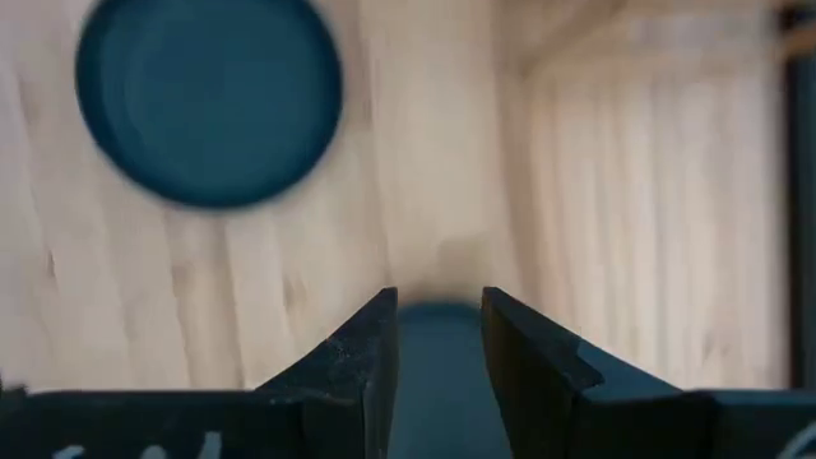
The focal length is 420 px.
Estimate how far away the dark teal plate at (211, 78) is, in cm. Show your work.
Actual span: about 19.3 cm
Edge pixels: (80, 103), (341, 103)
Span in pixels = 341 - 80 = 261 px
Distance = focal length * actual span / span in pixels = 420 * 19.3 / 261 = 31.1 cm
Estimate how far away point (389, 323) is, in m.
0.084
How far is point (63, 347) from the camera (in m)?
0.348
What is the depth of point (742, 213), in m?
0.396
